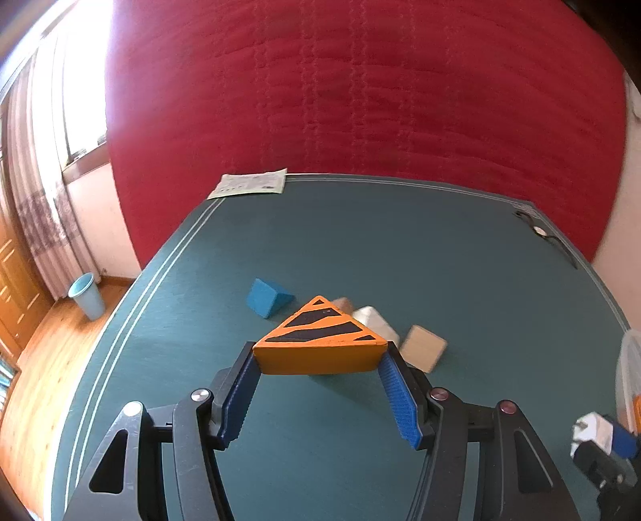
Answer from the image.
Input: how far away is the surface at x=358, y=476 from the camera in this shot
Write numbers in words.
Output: One hundred seventeen millimetres.
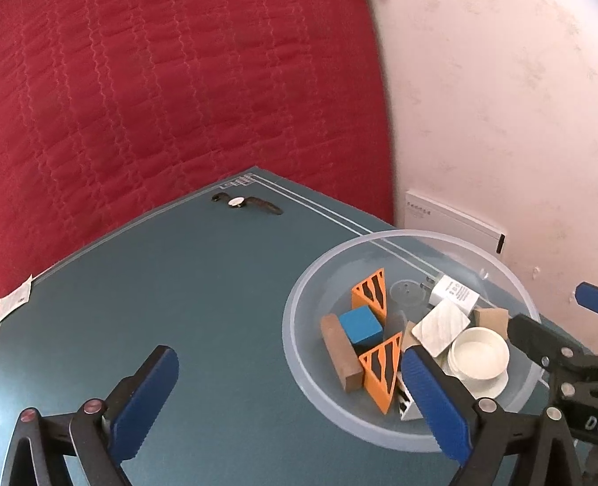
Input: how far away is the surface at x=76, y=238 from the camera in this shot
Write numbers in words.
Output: Four hundred eighty-four millimetres.
